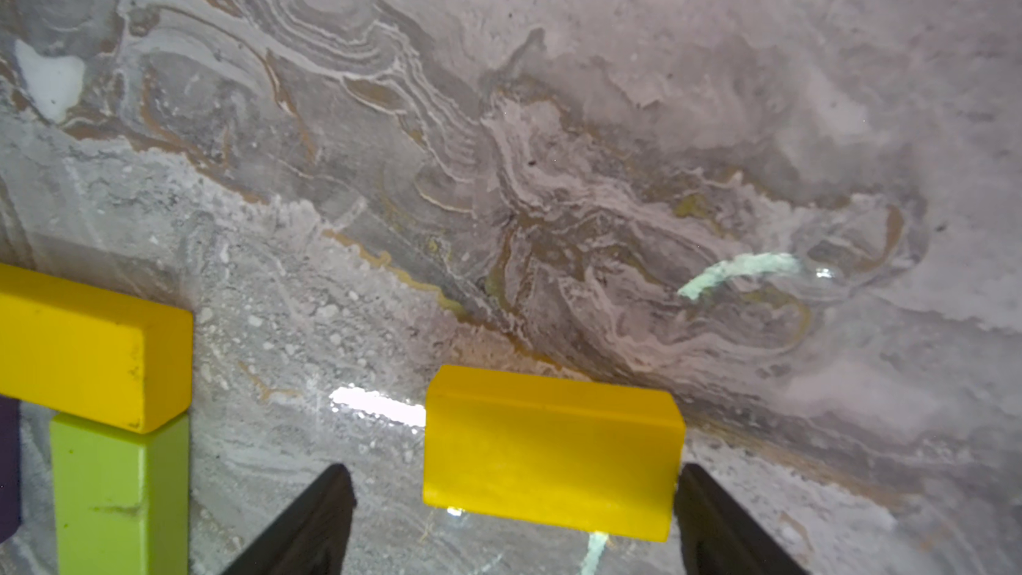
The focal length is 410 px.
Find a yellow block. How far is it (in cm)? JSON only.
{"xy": [542, 449], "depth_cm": 9.7}
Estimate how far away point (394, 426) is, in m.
0.118
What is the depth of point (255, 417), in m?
0.123
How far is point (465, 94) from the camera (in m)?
0.099
